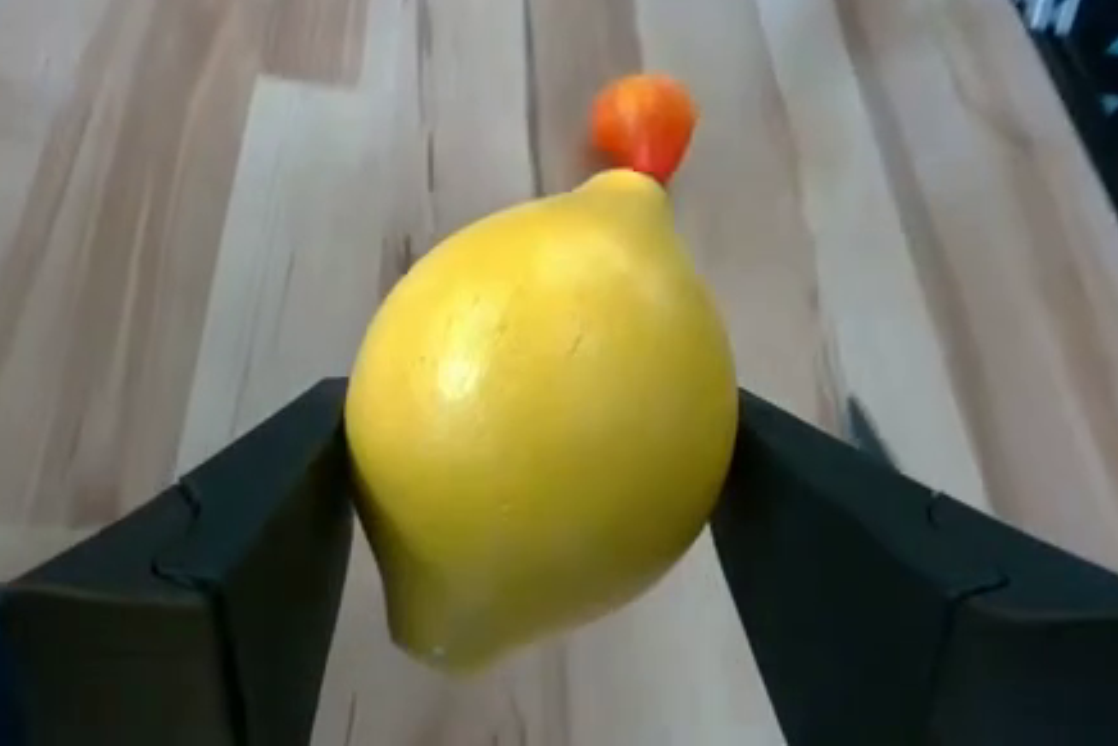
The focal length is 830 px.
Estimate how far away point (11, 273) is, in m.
0.213
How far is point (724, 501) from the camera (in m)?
0.097
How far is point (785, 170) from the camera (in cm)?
28.5
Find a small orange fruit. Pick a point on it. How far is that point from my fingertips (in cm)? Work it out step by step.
Where the fingertips would meet: at (532, 436), depth ≈ 11.0 cm
Small orange fruit: at (644, 114), depth ≈ 25.2 cm
Forward = object depth - fingertip depth = 25.2 - 11.0 = 14.2 cm
Right of the fingertips ≈ 4.8 cm
Down from the fingertips ≈ -7.3 cm
Distance = √(forward² + right² + down²) = √(14.2² + 4.8² + (-7.3)²) = 16.7 cm
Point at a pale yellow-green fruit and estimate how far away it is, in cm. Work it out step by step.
Location: (542, 396)
Opposite edges: (452, 235), (612, 605)
Size in pixels = √((612 - 452)² + (605 - 235)²) = 403 px
True size ≈ 4.4 cm
Depth = focal length × true size / size in pixels = 830 × 4.4 / 403 = 9.1 cm
